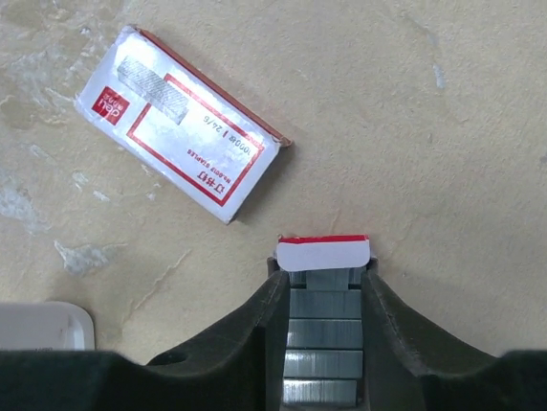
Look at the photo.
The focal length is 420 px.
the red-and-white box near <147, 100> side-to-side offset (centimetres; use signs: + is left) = 6.2
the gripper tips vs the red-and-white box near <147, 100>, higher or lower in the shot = lower
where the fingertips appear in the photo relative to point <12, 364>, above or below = above
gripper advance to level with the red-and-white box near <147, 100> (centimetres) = 4.7
